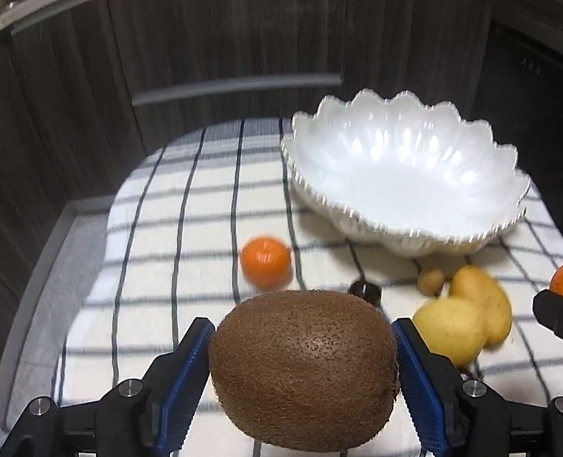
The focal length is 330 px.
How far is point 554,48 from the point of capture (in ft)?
1.451

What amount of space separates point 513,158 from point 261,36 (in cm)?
66.7

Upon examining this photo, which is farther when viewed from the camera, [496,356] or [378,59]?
[378,59]

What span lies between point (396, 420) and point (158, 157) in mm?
463

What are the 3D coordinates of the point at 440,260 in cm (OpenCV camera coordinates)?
(16.5, 3.3, 31.7)

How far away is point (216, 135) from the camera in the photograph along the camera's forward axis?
1.684 ft

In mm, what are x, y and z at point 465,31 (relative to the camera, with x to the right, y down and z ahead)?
(500, -557, 702)

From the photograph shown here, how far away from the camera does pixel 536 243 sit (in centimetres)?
31.9

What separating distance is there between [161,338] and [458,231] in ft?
1.050

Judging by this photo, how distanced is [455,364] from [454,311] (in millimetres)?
40

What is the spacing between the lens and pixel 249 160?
0.458 metres

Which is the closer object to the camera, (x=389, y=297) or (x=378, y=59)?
(x=389, y=297)

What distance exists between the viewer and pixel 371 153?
43.9 centimetres

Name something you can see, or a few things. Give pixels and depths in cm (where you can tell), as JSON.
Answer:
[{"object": "brown kiwi", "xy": [305, 368], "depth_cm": 8.3}, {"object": "lemon", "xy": [449, 330], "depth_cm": 20.9}, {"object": "yellow mango", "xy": [481, 300]}]

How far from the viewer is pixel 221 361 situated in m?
0.094

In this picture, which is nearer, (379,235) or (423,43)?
(379,235)

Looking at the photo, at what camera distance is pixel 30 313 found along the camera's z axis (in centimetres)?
80.5

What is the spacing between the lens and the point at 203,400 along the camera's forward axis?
231mm
